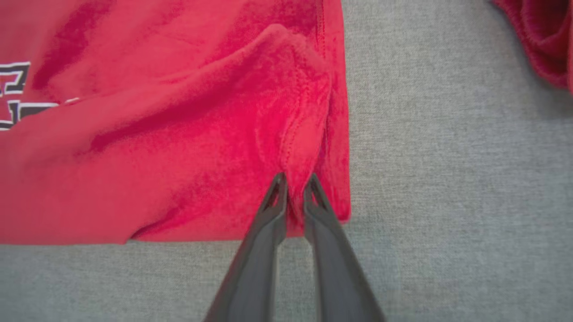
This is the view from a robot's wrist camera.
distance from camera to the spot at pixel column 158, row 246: 13 centimeters.
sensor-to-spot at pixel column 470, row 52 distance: 12 centimeters.
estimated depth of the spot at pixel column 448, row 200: 11 centimeters.
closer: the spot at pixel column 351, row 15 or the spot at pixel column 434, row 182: The spot at pixel column 434, row 182.
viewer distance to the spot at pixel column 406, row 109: 12 centimeters.
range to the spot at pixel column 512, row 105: 11 centimeters.
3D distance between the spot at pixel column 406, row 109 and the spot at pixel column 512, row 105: 6 centimeters.
